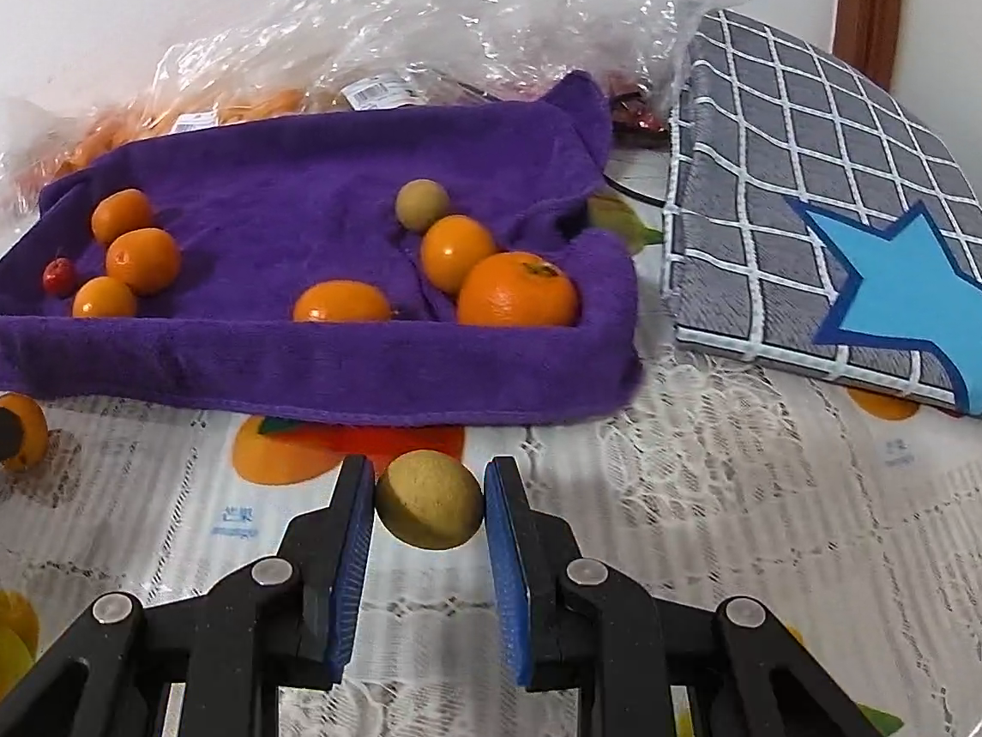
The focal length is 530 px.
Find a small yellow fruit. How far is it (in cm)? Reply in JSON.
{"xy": [430, 503], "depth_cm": 10.7}
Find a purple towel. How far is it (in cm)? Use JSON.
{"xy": [273, 208], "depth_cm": 29.8}
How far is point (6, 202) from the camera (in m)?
0.337
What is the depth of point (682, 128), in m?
0.271
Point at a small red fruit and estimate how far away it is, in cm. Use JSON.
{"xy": [58, 278], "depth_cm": 25.1}
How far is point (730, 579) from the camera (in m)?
0.127
